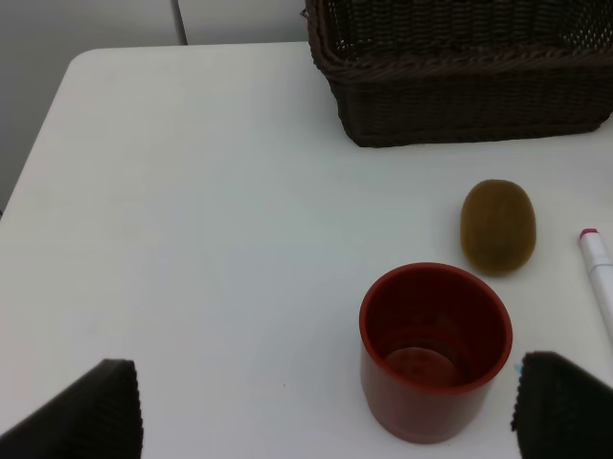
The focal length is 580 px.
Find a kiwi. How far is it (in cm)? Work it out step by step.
Location: (497, 225)
Edge pixels: (460, 228), (535, 228)
Span in pixels = 535 − 460 = 75 px
Physical span ≈ 5.5 cm
Depth = focal length × physical span / span in pixels = 580 × 5.5 / 75 = 42.5 cm
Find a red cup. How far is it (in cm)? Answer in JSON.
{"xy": [436, 349], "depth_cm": 39.8}
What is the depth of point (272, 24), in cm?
67.1
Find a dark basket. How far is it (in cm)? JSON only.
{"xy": [460, 96], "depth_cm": 48.8}
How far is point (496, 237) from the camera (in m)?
0.436
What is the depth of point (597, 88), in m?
0.485
